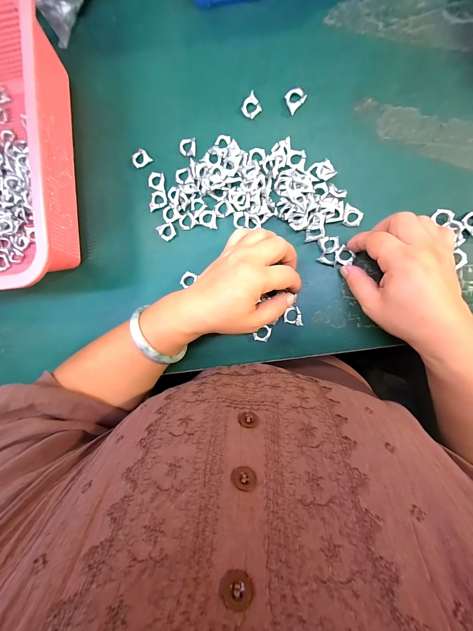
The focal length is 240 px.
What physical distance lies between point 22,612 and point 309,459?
0.152 metres

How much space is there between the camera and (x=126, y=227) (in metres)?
0.301

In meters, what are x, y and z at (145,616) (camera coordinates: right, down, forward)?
(-0.040, 0.132, 0.104)

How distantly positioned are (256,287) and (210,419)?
4.44 inches

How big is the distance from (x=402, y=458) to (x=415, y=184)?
0.841 feet

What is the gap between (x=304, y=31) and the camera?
26.3cm

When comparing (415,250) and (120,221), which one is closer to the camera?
(415,250)

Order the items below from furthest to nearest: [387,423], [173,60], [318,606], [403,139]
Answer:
[173,60] → [403,139] → [387,423] → [318,606]

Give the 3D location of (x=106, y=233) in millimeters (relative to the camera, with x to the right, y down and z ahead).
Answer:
(-165, -103, 306)

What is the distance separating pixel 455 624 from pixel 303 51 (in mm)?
445

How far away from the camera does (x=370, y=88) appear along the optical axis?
0.252 m

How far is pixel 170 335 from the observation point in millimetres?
229

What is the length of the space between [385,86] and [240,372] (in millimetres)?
325

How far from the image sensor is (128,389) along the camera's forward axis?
9.54 inches

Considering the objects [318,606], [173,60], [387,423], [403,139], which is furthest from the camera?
[173,60]

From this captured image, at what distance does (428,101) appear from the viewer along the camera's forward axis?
244 mm

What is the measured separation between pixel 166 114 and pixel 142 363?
29.2 cm

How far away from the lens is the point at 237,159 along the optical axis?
0.274 metres

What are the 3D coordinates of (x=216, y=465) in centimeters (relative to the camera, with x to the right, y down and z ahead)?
(-1.2, 9.3, 14.8)

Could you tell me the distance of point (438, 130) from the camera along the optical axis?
0.804ft

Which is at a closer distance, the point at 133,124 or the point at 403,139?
the point at 403,139

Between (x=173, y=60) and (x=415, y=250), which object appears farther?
(x=173, y=60)

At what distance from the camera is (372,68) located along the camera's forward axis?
250mm
